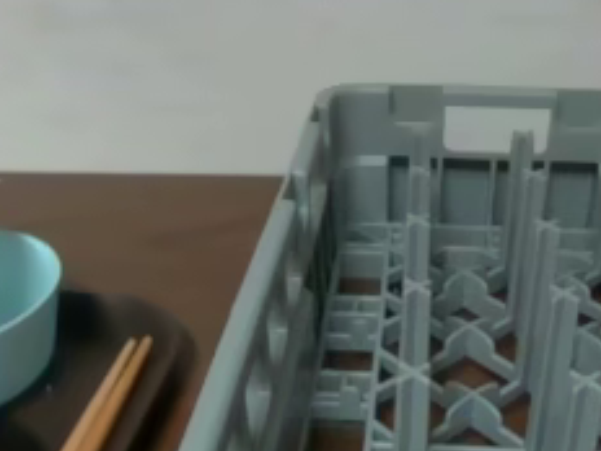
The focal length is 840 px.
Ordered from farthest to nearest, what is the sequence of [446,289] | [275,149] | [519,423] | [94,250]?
[275,149]
[94,250]
[446,289]
[519,423]

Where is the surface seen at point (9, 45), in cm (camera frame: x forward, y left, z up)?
(60.8, 19.8, 12.2)

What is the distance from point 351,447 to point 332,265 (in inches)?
4.88

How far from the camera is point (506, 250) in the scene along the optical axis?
1.489ft

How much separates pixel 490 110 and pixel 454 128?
0.024 m

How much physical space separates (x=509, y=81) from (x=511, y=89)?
0.342 feet

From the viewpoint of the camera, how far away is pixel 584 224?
47.3 centimetres

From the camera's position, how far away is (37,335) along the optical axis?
1.283 feet

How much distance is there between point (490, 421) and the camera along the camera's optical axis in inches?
13.74

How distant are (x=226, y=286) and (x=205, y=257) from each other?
0.122ft

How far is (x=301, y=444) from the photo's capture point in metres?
0.339

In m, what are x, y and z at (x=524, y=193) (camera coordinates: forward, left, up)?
(0.448, -0.121, 0.017)

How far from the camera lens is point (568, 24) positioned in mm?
548

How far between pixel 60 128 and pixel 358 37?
0.226 m

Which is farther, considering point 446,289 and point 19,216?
point 19,216

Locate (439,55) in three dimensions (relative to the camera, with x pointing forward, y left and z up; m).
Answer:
(0.568, -0.094, 0.113)

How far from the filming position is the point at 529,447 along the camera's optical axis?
327 millimetres

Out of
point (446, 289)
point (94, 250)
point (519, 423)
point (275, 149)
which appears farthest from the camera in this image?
point (275, 149)

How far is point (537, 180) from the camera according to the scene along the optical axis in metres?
0.396

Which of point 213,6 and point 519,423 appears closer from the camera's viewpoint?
point 519,423

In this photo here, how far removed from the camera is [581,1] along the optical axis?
1.773 feet

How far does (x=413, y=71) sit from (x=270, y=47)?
9.7 centimetres

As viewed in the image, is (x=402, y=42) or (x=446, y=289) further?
(x=402, y=42)
